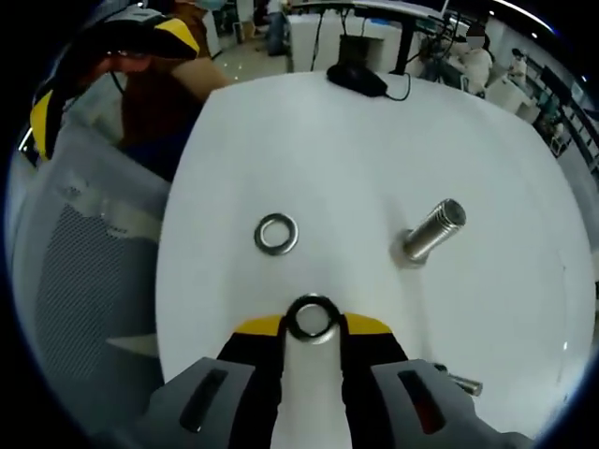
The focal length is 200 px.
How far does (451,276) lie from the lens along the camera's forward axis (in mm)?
133

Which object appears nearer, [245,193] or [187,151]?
[245,193]

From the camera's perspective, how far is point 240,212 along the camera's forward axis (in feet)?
0.56

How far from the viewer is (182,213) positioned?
174 mm

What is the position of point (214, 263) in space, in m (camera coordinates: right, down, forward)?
(-0.076, 0.029, 0.150)

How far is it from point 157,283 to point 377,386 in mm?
190

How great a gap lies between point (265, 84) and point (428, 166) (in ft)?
0.98

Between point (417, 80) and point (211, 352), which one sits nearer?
point (211, 352)

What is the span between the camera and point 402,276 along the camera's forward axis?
138 mm

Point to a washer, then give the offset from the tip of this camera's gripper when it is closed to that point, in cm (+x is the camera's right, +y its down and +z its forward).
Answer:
[312, 317], offset (0.0, 0.1, 0.4)

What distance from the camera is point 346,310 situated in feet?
0.43

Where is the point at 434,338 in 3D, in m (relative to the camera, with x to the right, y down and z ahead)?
(0.100, 0.085, 0.114)

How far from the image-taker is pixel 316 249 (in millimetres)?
151

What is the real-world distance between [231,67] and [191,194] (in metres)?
3.64

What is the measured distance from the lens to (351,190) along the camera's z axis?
0.17 metres

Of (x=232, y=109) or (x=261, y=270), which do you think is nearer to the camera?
(x=261, y=270)

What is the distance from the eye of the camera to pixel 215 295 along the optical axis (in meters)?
0.14

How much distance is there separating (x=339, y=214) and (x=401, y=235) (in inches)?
2.17
